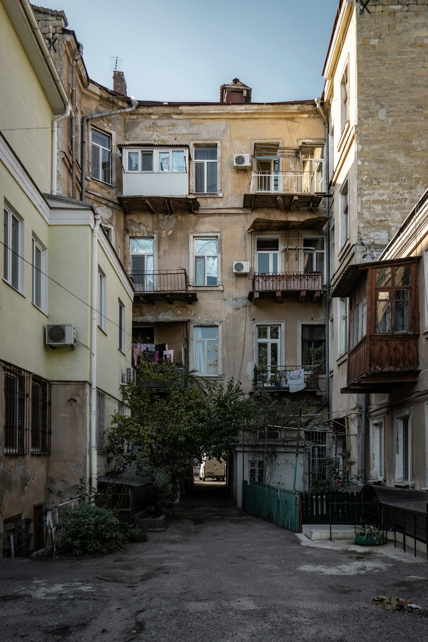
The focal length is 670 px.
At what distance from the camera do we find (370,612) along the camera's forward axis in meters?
7.24

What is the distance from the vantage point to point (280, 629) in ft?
21.8

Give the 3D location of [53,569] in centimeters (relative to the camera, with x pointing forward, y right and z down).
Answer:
(1004, -239, 370)

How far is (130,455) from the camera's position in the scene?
17.4 meters

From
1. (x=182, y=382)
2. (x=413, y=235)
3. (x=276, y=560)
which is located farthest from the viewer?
(x=182, y=382)

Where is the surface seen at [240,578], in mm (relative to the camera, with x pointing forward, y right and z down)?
(9406, 367, 3584)

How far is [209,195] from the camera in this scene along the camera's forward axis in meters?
28.0

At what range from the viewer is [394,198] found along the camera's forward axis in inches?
819

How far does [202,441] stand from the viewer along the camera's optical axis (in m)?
18.8

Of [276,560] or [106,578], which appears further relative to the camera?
[276,560]

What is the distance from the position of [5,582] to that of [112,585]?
140cm

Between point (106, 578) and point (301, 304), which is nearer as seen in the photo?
point (106, 578)

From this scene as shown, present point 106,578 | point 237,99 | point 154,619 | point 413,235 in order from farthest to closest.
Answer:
1. point 237,99
2. point 413,235
3. point 106,578
4. point 154,619

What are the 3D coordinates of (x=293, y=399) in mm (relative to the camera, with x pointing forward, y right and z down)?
(26219, 3102, 3052)

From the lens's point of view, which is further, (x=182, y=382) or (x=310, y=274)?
(x=310, y=274)

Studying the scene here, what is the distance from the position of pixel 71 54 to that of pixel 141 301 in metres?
9.48

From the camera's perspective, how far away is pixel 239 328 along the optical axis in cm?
2720

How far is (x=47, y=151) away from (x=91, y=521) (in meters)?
9.34

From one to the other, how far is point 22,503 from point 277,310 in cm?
1666

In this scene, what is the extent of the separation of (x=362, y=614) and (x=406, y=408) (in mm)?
8887

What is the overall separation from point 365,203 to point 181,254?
9259 mm

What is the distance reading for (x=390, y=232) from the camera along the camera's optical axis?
20547 mm

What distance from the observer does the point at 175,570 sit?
10.1 metres
